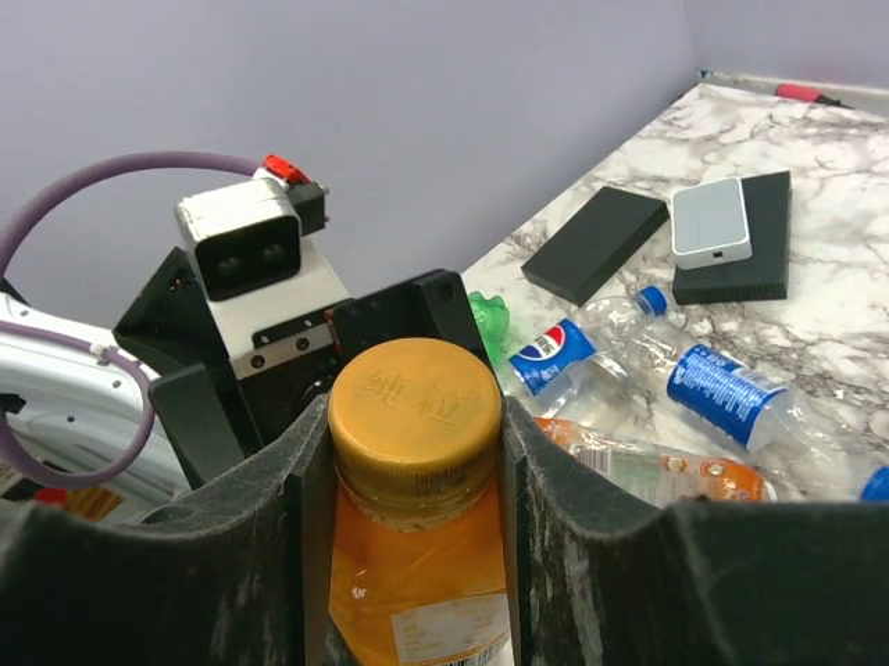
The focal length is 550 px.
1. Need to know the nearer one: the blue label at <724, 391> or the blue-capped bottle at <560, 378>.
the blue label
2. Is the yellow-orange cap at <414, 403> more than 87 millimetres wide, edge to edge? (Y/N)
N
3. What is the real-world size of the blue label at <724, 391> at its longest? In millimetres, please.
72 millimetres
